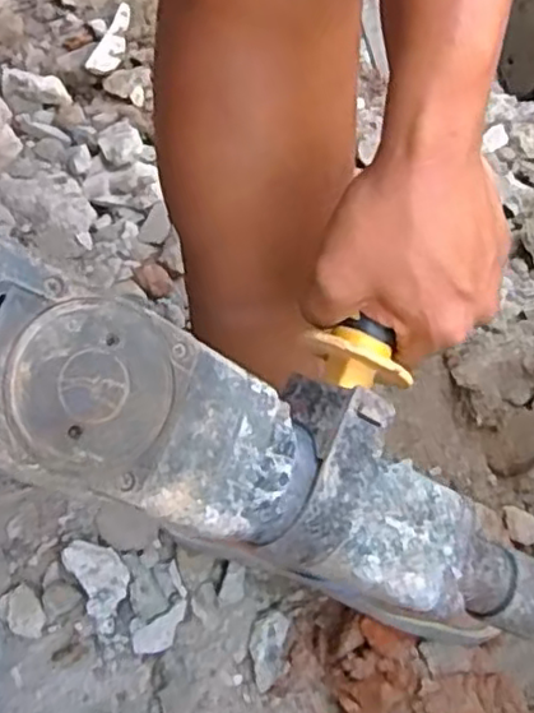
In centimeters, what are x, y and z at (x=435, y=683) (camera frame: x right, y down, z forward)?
(11.3, 21.7, 54.3)

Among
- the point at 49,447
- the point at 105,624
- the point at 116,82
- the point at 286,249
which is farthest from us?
the point at 116,82

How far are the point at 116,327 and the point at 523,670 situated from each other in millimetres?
413

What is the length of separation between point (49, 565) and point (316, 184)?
0.343 m

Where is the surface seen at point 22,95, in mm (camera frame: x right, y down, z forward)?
(-238, -255, 747)

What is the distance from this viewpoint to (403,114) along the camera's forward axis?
0.304 meters

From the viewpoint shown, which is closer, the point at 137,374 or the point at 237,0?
the point at 137,374

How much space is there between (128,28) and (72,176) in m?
0.187

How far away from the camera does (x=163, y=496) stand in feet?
0.965

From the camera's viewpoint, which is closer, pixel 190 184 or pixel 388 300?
pixel 388 300

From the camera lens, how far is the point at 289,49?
0.386 m

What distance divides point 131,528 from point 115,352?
333 mm

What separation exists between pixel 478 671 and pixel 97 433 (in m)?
0.385

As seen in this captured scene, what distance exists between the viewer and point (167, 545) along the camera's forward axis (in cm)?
58.7

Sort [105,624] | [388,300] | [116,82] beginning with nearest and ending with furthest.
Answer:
1. [388,300]
2. [105,624]
3. [116,82]

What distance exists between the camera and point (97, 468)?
279mm

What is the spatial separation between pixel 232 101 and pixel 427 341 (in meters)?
0.158

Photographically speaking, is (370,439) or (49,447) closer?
(49,447)

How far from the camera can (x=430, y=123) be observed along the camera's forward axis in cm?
29.9

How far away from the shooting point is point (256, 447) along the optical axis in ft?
1.030

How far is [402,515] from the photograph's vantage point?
1.169ft

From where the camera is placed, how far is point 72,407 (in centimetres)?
27.4

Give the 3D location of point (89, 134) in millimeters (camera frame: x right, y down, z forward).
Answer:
(-167, -209, 725)
